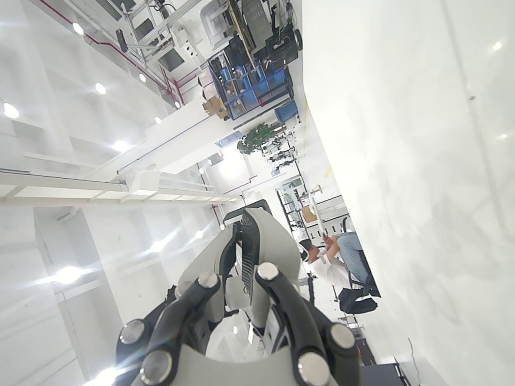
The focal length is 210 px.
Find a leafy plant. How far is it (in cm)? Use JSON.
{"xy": [261, 134], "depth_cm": 544.5}
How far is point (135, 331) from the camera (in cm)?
7.1
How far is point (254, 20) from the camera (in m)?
3.213
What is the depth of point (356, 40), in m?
0.201
